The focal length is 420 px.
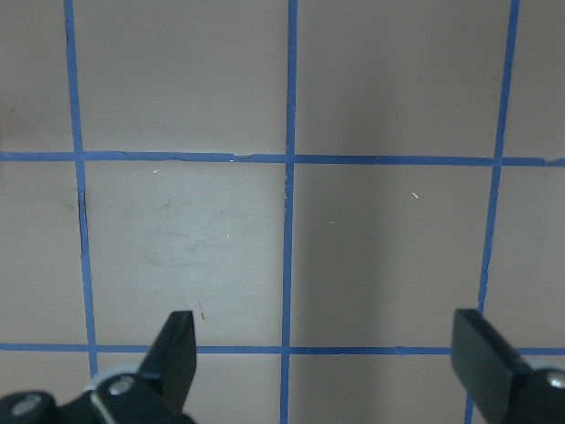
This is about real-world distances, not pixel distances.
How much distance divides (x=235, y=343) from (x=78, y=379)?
0.199m

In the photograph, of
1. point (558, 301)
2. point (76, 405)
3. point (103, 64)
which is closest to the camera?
point (76, 405)

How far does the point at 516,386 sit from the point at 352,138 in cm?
39.9

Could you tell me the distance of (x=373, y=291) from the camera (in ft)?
1.670

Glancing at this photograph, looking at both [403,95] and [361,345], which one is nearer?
[403,95]

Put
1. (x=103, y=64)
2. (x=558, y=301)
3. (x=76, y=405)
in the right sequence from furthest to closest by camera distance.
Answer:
(x=558, y=301)
(x=103, y=64)
(x=76, y=405)

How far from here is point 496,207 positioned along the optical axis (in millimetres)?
496

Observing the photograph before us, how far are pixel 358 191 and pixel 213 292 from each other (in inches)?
8.22

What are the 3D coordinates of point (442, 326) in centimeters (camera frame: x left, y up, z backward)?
(-19.6, -14.0, -51.5)

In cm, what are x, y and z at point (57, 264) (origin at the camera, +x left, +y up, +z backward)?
(26.5, -6.1, -50.1)

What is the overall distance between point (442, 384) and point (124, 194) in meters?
0.450

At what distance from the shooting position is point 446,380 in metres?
0.525

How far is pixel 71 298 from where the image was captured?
1.664ft

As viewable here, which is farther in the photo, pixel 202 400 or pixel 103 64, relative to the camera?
pixel 202 400

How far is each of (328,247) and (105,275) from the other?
26.5 centimetres

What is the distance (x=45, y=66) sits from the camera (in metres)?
0.468

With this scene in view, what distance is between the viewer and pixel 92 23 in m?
0.462

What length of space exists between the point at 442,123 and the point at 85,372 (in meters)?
0.519

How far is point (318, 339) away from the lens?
51.7cm

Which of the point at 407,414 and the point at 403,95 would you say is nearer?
the point at 403,95

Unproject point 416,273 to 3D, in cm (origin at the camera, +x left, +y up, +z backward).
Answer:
(-16.0, -7.3, -50.6)

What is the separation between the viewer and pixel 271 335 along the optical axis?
516 millimetres

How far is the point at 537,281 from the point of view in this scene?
0.509m
